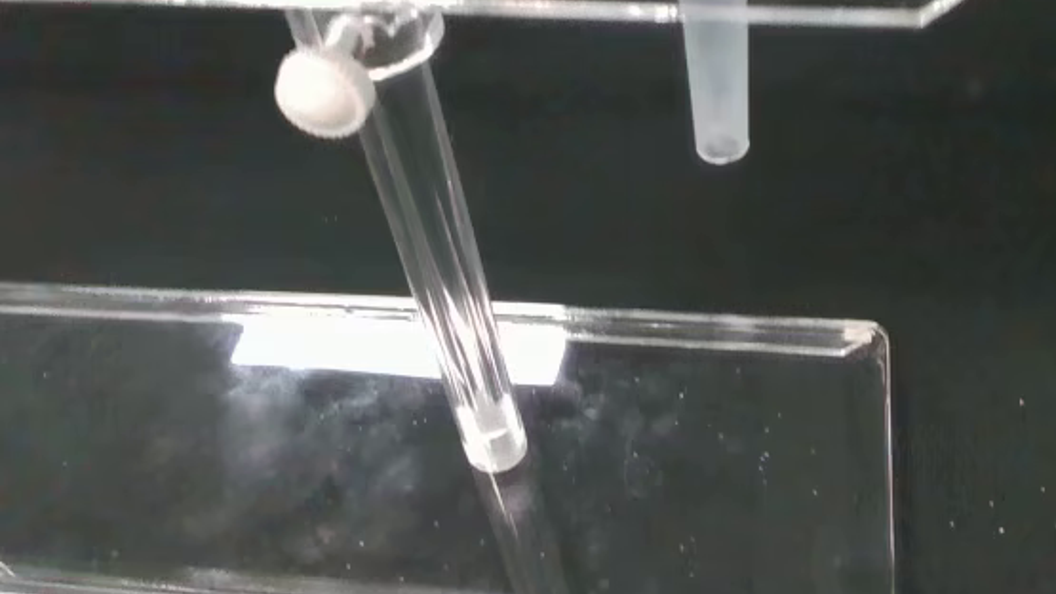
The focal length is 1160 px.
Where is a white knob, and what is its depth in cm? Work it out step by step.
Location: (324, 90)
Edge pixels: (279, 77), (369, 108)
Size in pixels = sqrt((369 - 279)^2 + (108 - 77)^2) = 95 px
True size: about 1.3 cm
Distance = focal length * true size / size in pixels = 1160 * 1.3 / 95 = 15.9 cm
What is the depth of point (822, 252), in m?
0.34
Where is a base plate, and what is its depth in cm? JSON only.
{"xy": [221, 457], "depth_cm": 30.6}
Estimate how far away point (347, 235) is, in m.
0.36
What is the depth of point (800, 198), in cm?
35.4
